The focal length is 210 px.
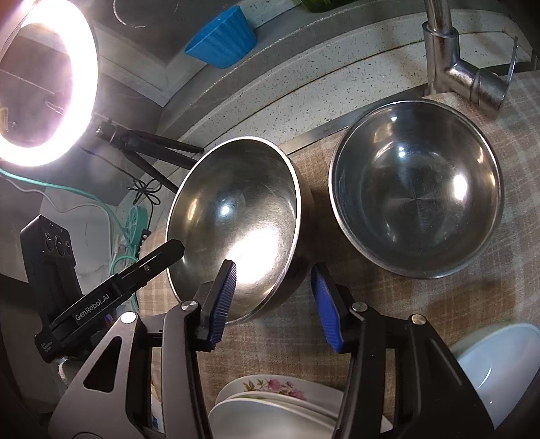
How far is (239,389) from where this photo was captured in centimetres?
14.5

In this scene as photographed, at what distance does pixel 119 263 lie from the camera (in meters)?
0.467

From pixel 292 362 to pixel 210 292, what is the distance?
127 millimetres

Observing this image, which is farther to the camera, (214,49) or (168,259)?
(214,49)

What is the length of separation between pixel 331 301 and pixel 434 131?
0.122 meters

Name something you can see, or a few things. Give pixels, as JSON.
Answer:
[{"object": "tap", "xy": [449, 68]}]

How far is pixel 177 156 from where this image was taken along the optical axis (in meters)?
0.274

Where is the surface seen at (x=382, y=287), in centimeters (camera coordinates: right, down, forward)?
(8.3, 5.5, 13.1)

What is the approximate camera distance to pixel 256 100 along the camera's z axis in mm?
292

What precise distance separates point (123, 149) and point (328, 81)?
1.022 feet

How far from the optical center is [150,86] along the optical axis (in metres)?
0.329

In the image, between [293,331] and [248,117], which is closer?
[293,331]

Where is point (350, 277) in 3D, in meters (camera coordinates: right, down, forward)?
(0.062, 0.049, 0.147)

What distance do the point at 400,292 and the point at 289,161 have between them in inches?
4.78

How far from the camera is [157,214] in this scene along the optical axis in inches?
17.01

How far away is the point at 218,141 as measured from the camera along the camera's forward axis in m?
0.356

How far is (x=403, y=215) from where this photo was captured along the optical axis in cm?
12.2

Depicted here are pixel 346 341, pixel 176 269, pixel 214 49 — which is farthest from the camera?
pixel 214 49
